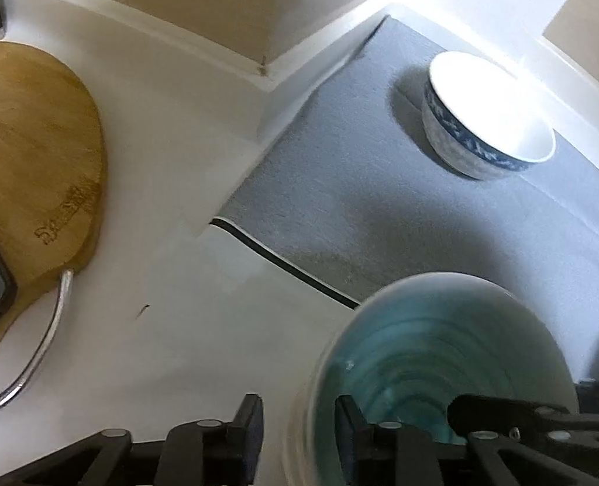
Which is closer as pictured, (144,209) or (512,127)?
(144,209)

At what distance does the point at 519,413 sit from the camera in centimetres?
13.0

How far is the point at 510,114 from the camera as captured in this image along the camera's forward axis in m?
0.335

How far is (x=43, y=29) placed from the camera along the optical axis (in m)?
0.298

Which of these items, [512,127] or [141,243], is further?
[512,127]

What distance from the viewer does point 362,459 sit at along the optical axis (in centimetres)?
9.7

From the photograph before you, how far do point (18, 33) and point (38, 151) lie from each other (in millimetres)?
180

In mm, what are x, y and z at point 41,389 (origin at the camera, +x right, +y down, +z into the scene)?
(-129, 69, 181)

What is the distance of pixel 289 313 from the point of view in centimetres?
21.9

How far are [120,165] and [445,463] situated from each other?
0.787 ft

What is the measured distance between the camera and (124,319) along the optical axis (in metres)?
0.206

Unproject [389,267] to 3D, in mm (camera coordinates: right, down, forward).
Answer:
(52, 14, 250)

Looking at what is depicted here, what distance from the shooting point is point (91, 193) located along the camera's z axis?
0.231m

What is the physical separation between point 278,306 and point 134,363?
0.255ft

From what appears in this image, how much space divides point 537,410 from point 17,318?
24.1 centimetres

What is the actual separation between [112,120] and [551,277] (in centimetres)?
32.9

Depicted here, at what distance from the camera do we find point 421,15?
0.408 metres

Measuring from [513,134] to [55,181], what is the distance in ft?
1.124

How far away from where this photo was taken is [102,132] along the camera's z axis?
25.8cm

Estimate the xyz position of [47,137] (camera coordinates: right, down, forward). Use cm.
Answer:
(-16.2, -7.4, 24.5)
